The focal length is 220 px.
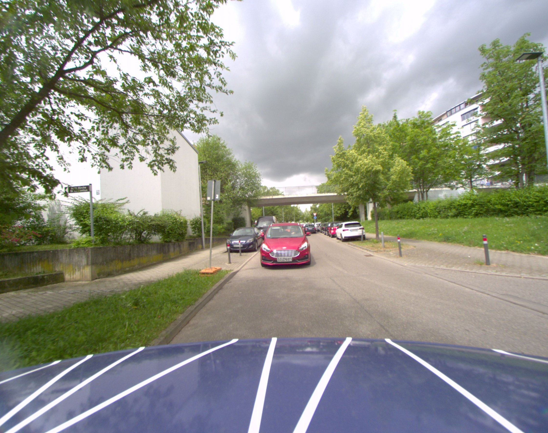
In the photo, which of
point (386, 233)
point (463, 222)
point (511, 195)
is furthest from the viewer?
point (386, 233)

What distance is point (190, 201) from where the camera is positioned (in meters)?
17.3

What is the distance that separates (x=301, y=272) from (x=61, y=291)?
278 inches

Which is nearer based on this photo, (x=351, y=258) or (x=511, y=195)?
(x=351, y=258)

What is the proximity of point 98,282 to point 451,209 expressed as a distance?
65.1 feet

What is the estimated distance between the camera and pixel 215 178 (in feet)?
88.9

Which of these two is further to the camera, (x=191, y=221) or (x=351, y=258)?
(x=191, y=221)

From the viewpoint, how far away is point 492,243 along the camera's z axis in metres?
8.89

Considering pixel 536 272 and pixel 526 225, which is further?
pixel 526 225

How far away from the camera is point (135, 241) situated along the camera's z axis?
30.4 feet

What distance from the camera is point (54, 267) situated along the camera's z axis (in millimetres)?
6489

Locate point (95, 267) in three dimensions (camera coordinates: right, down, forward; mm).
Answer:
(-5458, 1554, 6708)

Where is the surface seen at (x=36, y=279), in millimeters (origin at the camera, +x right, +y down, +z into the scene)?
(-6638, 1759, 6111)

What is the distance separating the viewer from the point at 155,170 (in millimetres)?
4461

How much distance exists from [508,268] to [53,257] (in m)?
13.3

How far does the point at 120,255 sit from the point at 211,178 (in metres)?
16.5

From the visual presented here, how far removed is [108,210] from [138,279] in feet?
9.01

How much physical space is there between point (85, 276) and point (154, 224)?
3.50 meters

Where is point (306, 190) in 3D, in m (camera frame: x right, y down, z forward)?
(4.91, -3.85, 32.91)

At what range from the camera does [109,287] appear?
626 cm

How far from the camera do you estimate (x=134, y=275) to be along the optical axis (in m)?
7.84

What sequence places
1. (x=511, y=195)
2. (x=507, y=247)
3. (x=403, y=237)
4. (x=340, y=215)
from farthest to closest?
(x=340, y=215)
(x=403, y=237)
(x=511, y=195)
(x=507, y=247)

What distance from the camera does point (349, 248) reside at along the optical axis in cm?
1379
